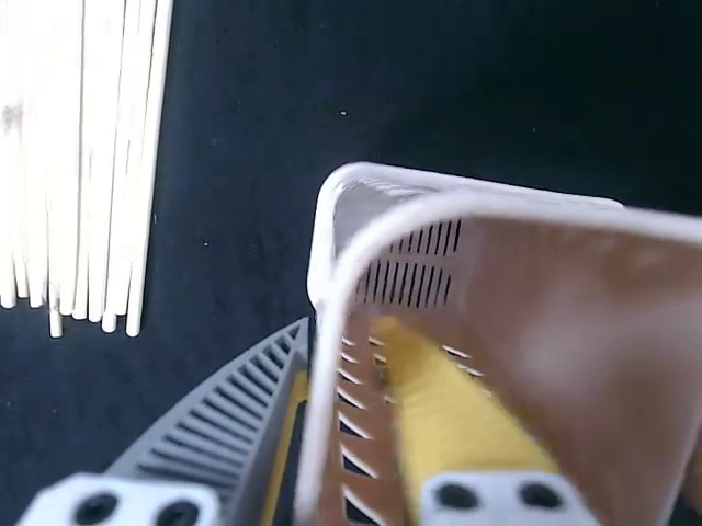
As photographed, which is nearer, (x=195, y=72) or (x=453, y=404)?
(x=453, y=404)

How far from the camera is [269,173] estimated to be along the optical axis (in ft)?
0.726

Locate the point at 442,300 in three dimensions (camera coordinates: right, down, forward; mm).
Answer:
(47, 20, 227)

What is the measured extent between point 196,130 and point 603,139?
0.585 feet

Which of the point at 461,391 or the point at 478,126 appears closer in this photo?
the point at 461,391

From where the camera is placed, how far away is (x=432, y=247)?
0.723 feet

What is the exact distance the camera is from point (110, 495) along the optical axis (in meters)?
0.073

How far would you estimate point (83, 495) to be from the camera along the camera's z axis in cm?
7.2

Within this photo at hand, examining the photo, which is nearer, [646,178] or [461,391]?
[461,391]

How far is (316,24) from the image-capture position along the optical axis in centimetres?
20.9

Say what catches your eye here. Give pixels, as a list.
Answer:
- basket (570, 330)

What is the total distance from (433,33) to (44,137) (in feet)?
0.559

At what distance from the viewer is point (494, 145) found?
0.220 meters

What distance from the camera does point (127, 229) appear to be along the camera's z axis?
0.721 feet

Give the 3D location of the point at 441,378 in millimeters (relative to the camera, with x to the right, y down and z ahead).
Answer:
(23, 27, 110)

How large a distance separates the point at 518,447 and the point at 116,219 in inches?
7.48

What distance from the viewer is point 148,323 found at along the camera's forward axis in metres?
0.234

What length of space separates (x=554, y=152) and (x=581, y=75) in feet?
0.111
